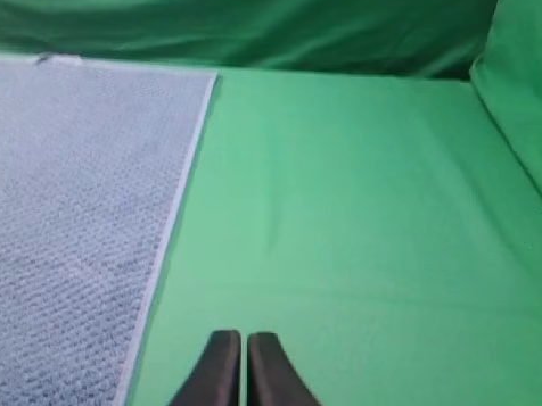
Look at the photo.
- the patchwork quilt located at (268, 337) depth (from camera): Can't see any patchwork quilt.
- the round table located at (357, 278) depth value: No round table in view.
- range to the spot at pixel (339, 44): 70.7 cm.
- depth to the table located at (355, 213): 50.6 cm.
